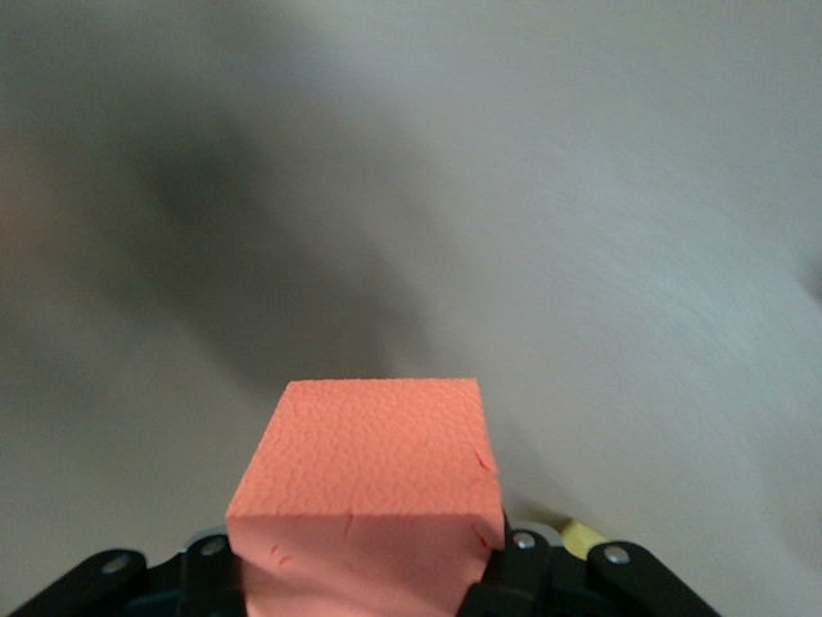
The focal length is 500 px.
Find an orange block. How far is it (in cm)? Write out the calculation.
Pixel: (366, 507)
Endpoints: (234, 498), (500, 498)
Apparent size = 500 - 234 = 266 px
Physical size ~ 5.6 cm
Depth = focal length * physical size / apparent size = 500 * 5.6 / 266 = 10.5 cm
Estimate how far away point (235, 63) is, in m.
0.215
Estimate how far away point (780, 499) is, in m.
0.232
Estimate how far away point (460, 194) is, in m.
0.218
